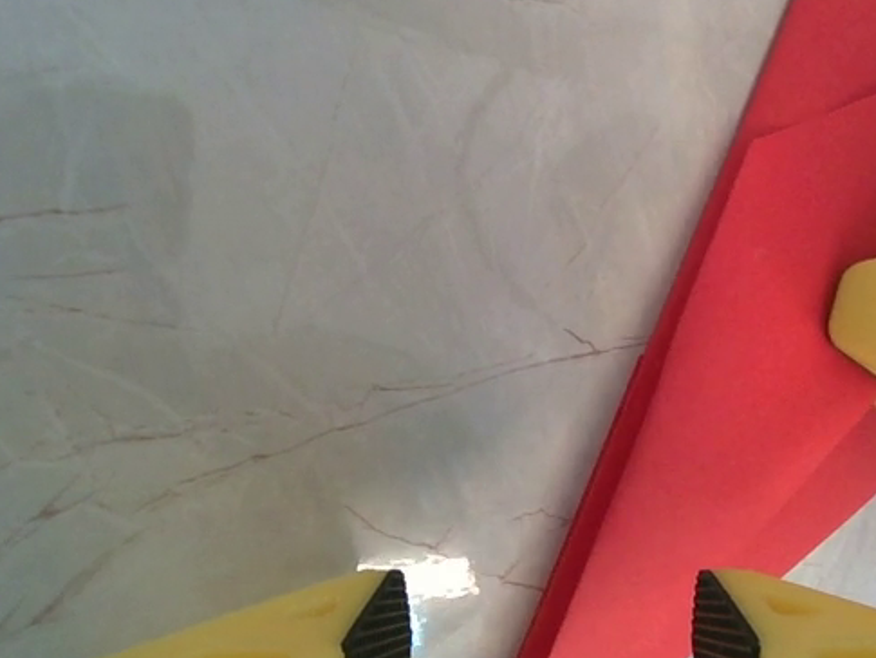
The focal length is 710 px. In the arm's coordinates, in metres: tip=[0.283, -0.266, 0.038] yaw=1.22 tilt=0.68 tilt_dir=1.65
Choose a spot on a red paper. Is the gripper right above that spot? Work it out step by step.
Red paper: at (741, 452)
Going straight down, the gripper lands at: (468, 544)
Error right in the image ~ 0.052 m
Error up in the image ~ 0.006 m
Image right, in the arm's axes = (cos(yaw), sin(yaw)) = (cos(1.22), sin(1.22)) = (0.344, 0.939)
Image up, in the arm's axes = (-sin(yaw), cos(yaw)) = (-0.939, 0.344)
Move = error right * image right + error up * image up = 0.052 * (0.344, 0.939) + 0.006 * (-0.939, 0.344) = (0.012, 0.051) m
Goal = tip + move = (0.283, -0.266) + (0.012, 0.051) = (0.295, -0.215) m
Length of the move = sqrt(0.012**2 + 0.051**2) = 0.052 m
Lined up (within 0.02 m)? 0.052 >= 0.02, so no
